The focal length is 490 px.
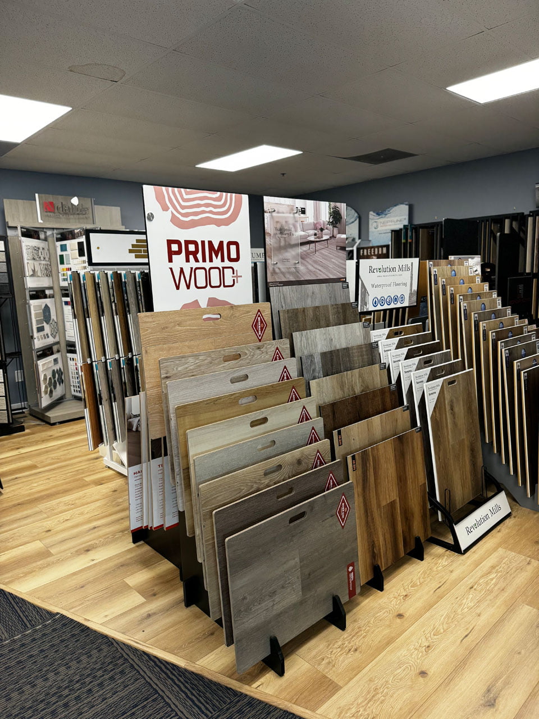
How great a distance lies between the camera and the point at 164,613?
1.93m

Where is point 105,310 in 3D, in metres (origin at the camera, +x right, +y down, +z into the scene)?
(-0.90, -0.27, 2.72)

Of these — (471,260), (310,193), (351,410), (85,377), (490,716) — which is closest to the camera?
(490,716)

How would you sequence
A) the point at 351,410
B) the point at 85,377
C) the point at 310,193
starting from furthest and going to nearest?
the point at 310,193 > the point at 85,377 > the point at 351,410

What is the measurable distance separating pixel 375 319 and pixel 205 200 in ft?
5.82

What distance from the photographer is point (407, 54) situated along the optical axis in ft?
9.57

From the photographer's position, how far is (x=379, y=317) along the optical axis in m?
3.55

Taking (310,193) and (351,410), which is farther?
(310,193)

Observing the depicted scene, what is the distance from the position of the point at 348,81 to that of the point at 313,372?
90.0 inches

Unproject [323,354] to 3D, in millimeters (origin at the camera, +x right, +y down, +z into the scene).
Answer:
(233, -21, 2143)

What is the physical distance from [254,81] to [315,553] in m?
2.94

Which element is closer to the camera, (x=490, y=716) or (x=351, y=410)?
(x=490, y=716)

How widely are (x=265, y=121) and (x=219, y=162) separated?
63.0 inches

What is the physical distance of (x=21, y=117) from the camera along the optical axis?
380 centimetres

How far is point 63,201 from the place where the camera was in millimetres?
5715

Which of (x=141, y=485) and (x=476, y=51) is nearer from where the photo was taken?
(x=141, y=485)

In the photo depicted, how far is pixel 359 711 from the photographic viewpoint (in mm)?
1414

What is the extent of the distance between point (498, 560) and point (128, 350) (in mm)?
2117

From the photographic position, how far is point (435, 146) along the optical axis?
5.23 metres

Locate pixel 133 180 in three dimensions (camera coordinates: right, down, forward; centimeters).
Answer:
(-178, -236, 647)

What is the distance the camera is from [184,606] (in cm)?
197

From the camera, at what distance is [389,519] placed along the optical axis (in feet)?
6.52

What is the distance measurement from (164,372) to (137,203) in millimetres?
5578
